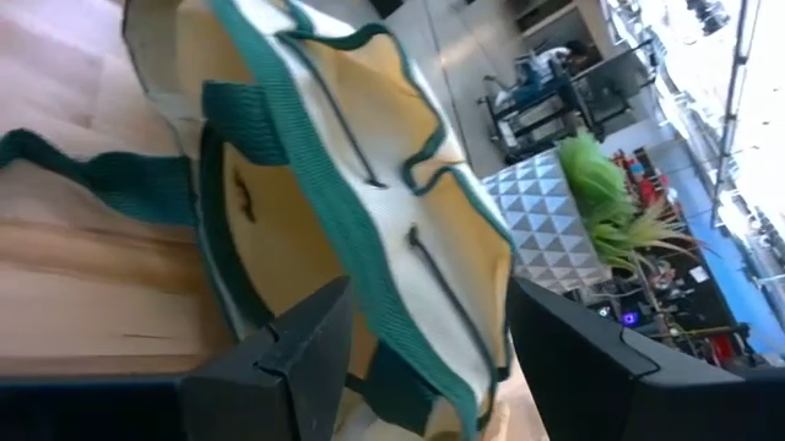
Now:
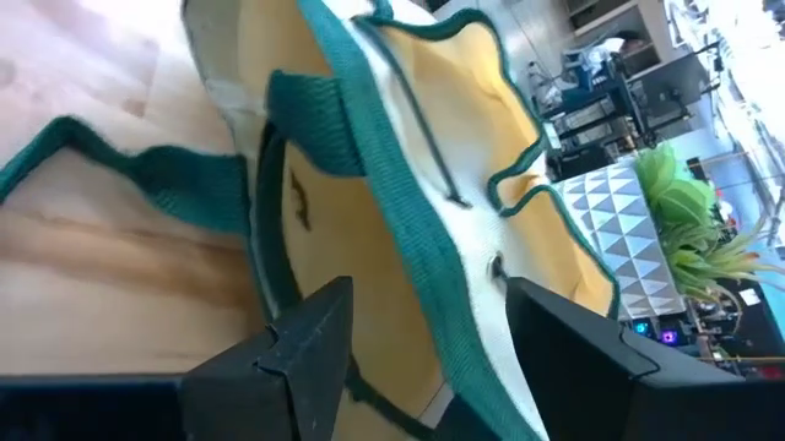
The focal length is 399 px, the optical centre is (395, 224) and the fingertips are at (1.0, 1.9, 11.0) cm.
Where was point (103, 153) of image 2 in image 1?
[55, 161]
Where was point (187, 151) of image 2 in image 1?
[134, 156]
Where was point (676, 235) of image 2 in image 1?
[596, 212]
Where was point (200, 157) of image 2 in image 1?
[147, 160]
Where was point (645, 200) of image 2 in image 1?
[567, 182]
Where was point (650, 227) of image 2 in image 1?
[572, 206]
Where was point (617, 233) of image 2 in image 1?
[545, 213]
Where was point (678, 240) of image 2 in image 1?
[598, 216]
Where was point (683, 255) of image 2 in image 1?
[601, 228]
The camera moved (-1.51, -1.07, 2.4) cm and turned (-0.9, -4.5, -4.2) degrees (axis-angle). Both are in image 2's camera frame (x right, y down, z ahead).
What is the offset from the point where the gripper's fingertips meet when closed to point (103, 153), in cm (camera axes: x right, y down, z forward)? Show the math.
Match in image 1: (55, 161)
Lens distortion: small
With the camera's turn undone = (55, 161) rotated by (0.9, 4.5, 4.2) degrees = (110, 136)
Parallax in y = 136 - 153 = -17 px
Pixels from centre = 136 - 224 = -88 px
Depth = (focal length · move down - pixels from centre · move ahead) / parallax = (399 · (-1.07) - (-88) · 2.4) / (-17) = (-426.93 - (-211.2)) / (-17) = -215.73 / (-17) = 12.7 cm
Right of the camera = (x - centre x) · depth / focal length = (103 - 395) · 12.7 / 399 = -9.3 cm
Down from the camera = (y - centre y) · depth / focal length = (153 - 224) · 12.7 / 399 = -2.3 cm
From the fingertips = (right, down, depth) - fingertips = (-9.3, -2.3, 12.7) - (1.0, 1.9, 11.0) = (-10.3, -4.2, 1.7) cm
Would closing now pinch that exact spot? no
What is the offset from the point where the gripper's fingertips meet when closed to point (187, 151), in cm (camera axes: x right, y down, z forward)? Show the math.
Match in image 1: (134, 156)
Lens distortion: small
With the camera's turn undone = (134, 156) rotated by (0.9, 4.5, 4.2) degrees = (181, 136)
Parallax in y = 136 - 151 = -15 px
Pixels from centre = 136 - 224 = -88 px
Depth = (focal length · move down - pixels from centre · move ahead) / parallax = (399 · (-1.07) - (-88) · 2.4) / (-15) = (-426.93 - (-211.2)) / (-15) = -215.73 / (-15) = 14.4 cm
Right of the camera = (x - centre x) · depth / focal length = (187 - 395) · 14.4 / 399 = -7.5 cm
Down from the camera = (y - centre y) · depth / focal length = (151 - 224) · 14.4 / 399 = -2.6 cm
From the fingertips = (right, down, depth) - fingertips = (-7.5, -2.6, 14.4) - (1.0, 1.9, 11.0) = (-8.5, -4.5, 3.4) cm
Would closing now pinch that exact spot? no
